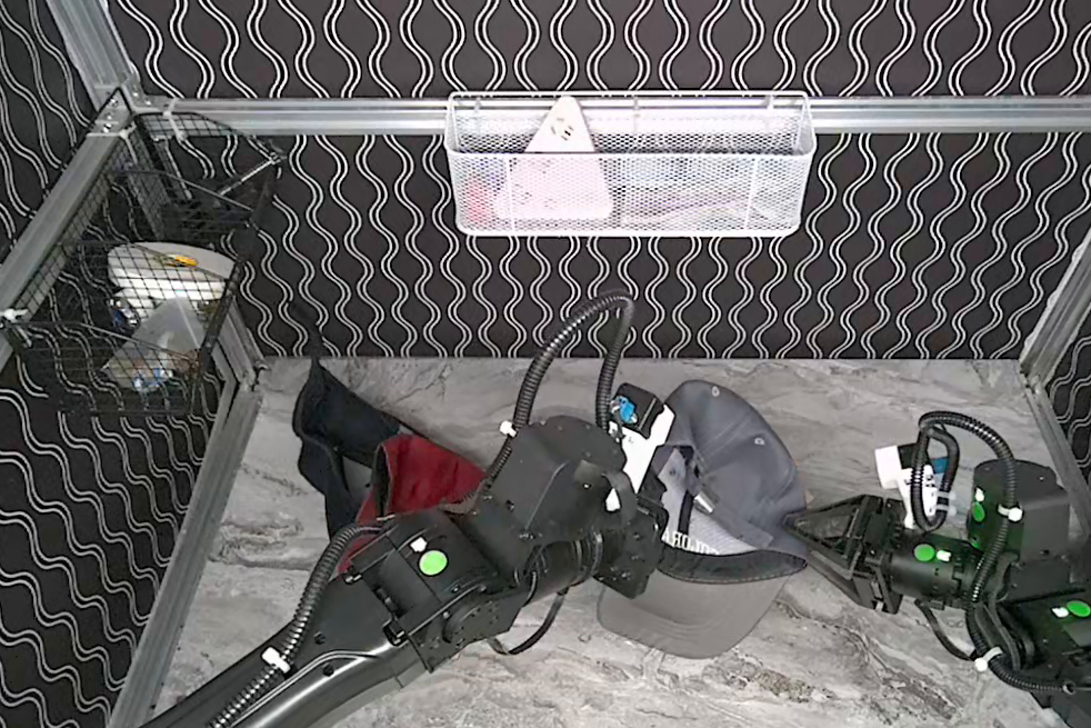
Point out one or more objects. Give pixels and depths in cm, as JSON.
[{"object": "navy baseball cap", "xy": [339, 429], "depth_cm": 107.3}]
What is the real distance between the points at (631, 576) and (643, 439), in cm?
10.1
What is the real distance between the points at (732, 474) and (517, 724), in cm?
37.5
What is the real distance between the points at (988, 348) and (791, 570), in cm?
71.6
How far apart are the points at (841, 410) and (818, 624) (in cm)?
34.7
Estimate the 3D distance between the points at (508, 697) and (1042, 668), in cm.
54.4
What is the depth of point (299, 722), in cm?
43.5
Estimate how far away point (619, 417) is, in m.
0.572
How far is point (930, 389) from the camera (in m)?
1.210
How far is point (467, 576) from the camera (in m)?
0.465
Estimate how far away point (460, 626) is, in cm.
46.7
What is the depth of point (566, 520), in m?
0.505
